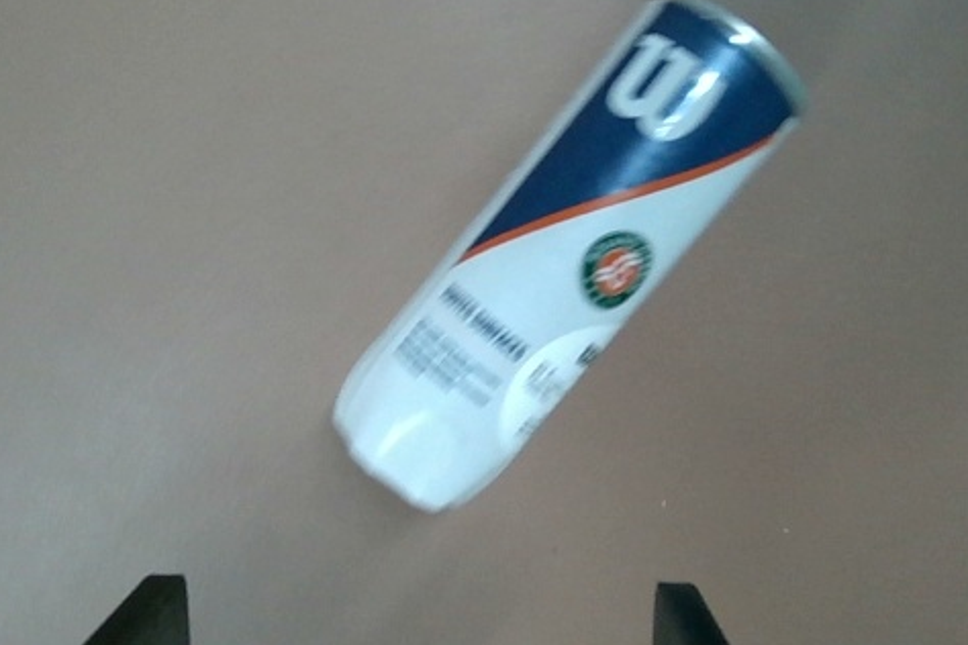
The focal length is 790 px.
gripper aperture needed for the can at 695,96? In inches, please. Just the number. -> 2.7
Along the viewing direction, how far away is the can at 695,96? In inches, please. Just the number. -> 10.9
In the real world, how long is the can at 695,96? In inches, please. Just the number. -> 8.3
